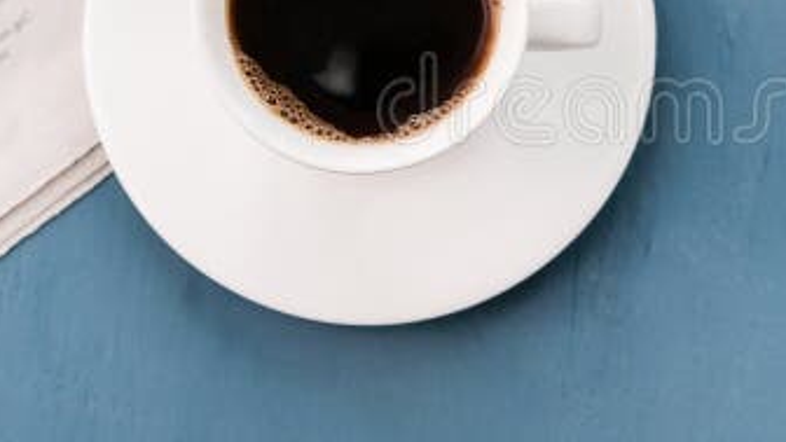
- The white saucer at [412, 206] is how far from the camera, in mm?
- Somewhere near 584 mm.
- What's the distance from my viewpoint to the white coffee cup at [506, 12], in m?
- Approximately 0.546 m.
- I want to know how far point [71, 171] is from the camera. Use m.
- 0.606 m, roughly.
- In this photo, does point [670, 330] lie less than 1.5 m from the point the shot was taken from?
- yes
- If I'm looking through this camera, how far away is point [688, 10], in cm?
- Estimated at 61.6 cm.
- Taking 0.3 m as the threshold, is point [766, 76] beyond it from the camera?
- yes
